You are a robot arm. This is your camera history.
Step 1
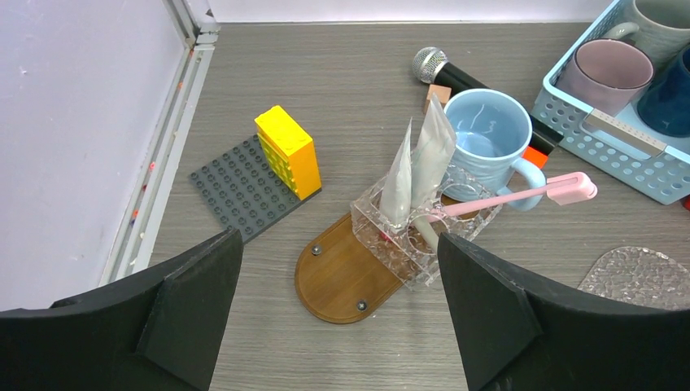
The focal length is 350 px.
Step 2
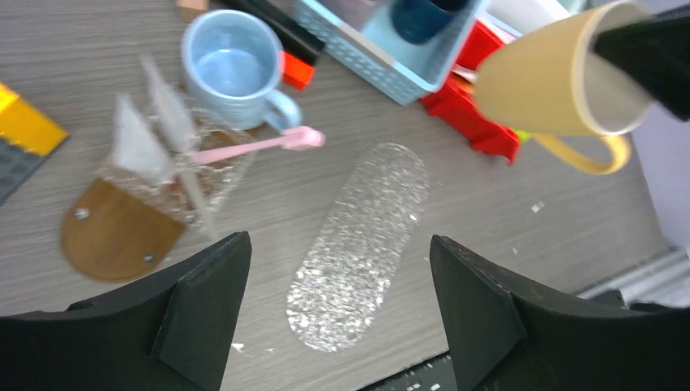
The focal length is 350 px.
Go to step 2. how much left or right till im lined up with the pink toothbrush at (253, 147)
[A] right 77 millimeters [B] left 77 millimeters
B
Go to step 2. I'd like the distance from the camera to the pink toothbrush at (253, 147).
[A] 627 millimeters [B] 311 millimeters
B
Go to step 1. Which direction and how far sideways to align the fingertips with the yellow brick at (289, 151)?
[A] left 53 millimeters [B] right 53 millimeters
A
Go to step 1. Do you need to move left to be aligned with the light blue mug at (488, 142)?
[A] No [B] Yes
A
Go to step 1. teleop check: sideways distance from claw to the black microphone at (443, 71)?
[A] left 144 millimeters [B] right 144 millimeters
B
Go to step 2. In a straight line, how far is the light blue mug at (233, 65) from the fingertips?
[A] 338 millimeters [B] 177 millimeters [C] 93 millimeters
A
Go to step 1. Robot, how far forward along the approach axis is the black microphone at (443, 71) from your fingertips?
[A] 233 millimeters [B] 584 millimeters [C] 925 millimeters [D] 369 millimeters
D
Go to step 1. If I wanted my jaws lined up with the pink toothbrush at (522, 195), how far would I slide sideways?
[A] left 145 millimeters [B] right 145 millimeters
B
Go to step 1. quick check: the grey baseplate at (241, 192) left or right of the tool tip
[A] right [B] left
B
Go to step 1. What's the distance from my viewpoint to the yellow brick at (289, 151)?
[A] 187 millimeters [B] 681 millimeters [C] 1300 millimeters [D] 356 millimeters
D
